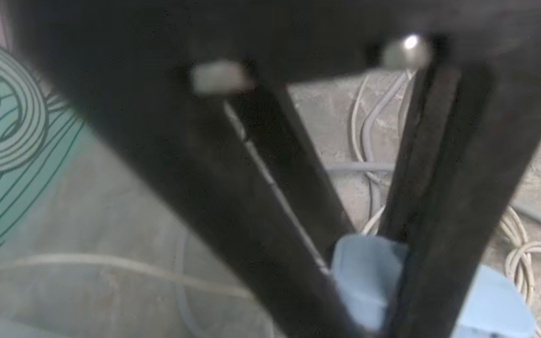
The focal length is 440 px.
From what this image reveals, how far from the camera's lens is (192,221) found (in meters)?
0.061

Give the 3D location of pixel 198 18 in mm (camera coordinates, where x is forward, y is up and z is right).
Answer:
(45, 13, -6)

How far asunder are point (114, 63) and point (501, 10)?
0.039 metres

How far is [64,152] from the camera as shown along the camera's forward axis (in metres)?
0.565

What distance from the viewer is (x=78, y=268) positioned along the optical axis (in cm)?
45.2

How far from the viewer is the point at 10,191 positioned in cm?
52.8

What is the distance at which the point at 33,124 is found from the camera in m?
0.543

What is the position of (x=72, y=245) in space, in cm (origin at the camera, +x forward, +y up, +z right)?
(47.5, -6.6, -17.3)

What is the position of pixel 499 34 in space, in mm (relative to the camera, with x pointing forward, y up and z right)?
(42, 13, 24)

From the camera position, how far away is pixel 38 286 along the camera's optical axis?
462 mm

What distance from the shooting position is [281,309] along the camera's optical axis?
0.227 ft

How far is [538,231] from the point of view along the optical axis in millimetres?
268

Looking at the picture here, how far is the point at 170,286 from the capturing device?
38.8 centimetres
